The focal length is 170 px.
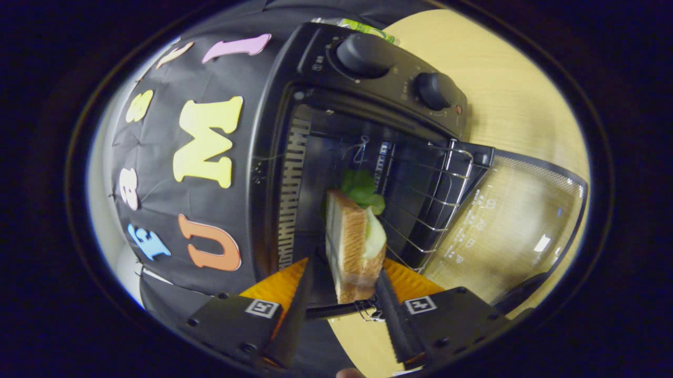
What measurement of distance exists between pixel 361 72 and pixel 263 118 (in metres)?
0.061

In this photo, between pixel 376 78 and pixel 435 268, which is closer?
pixel 376 78

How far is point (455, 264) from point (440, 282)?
0.034 metres

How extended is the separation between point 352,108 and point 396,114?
0.102 feet

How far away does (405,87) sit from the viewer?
3.31 inches

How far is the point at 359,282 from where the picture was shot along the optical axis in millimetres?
104

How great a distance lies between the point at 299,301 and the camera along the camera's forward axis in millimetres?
74

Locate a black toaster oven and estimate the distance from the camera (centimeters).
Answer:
[310, 68], 6.5 centimeters

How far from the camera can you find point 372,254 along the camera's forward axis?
4.00 inches

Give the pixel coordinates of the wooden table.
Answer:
(520, 79)

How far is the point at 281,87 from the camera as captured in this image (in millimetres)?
67

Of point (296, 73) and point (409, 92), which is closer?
point (296, 73)

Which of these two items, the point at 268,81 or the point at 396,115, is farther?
the point at 396,115

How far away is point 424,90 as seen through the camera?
0.282ft

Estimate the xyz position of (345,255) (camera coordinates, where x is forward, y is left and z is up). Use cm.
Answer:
(9.9, -0.3, -4.2)

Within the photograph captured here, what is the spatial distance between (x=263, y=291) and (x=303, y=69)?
0.144m

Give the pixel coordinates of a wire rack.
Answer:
(439, 194)

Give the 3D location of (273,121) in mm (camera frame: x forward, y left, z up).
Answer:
(75, 34, 43)

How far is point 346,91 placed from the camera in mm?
78

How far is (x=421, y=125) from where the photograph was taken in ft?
0.360
